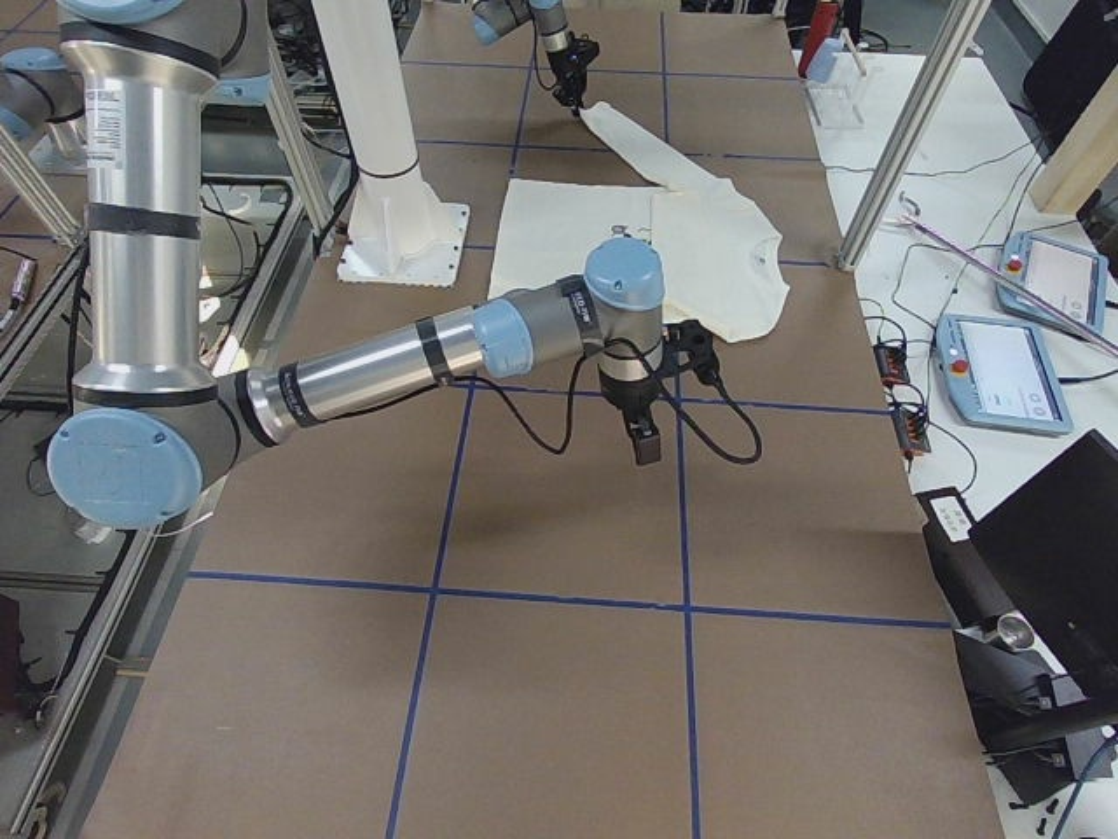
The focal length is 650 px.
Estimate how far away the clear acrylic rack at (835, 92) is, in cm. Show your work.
Endpoints: (835, 55), (835, 130)
Actual span ≈ 21.2 cm
Apparent span = 130 − 55 = 75 px
Depth = focal length × actual span / apparent span = 650 × 21.2 / 75 = 183.7 cm
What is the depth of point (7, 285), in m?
1.426
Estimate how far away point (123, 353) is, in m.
0.565
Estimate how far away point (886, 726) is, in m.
0.909
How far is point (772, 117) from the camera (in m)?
1.790
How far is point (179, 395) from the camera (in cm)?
57.7
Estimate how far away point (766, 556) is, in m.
1.054
